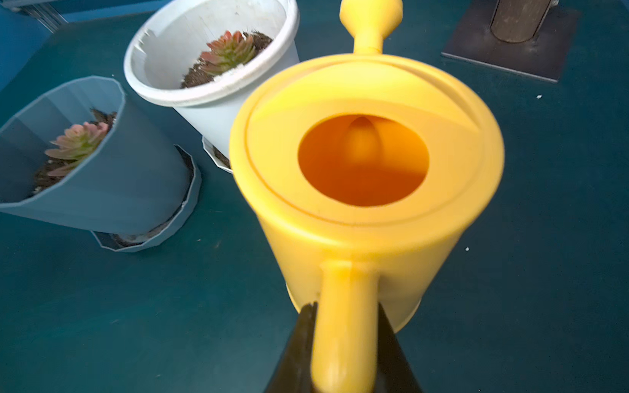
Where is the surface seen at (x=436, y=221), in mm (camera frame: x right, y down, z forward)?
(33, 6, 68)

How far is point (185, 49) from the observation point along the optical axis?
0.992 feet

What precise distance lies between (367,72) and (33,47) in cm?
90.4

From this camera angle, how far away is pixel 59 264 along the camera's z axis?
0.346 metres

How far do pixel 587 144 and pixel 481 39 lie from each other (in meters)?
0.196

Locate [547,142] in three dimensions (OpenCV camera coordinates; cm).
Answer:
(27.3, -5.9, 27.7)

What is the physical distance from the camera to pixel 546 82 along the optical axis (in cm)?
30.8

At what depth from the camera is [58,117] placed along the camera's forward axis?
29.8cm

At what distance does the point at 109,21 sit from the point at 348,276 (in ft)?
2.829

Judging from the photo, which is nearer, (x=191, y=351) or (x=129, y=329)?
(x=191, y=351)

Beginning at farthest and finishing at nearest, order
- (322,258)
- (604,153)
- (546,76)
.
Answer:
(546,76), (604,153), (322,258)

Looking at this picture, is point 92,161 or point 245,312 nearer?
point 92,161

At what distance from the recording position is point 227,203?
333mm

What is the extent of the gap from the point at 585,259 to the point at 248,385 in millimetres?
326

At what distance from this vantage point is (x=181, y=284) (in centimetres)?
30.1

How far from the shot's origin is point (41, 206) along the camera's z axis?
222 millimetres

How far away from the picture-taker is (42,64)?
0.590m
